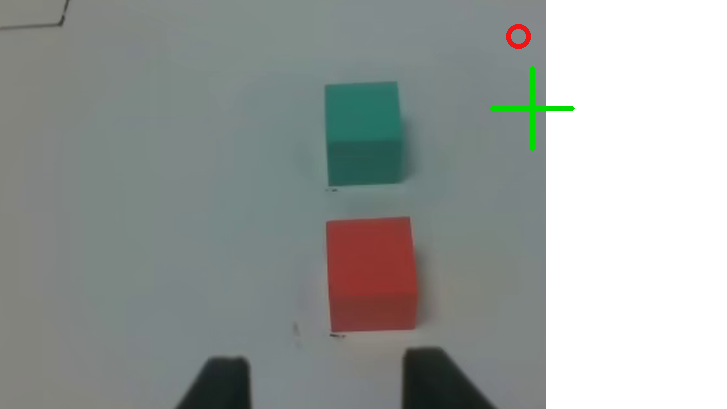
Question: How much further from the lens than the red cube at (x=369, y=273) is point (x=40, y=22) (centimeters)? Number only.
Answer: 17.1

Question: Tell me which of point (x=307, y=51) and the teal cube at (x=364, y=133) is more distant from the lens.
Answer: point (x=307, y=51)

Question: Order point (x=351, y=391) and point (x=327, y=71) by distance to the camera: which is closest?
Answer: point (x=351, y=391)

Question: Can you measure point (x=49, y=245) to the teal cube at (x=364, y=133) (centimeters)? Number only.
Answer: 17.5

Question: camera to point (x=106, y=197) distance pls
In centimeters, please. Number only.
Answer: 43.5

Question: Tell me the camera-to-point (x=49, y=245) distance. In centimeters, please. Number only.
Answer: 42.0

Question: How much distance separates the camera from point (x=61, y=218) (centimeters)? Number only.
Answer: 43.0

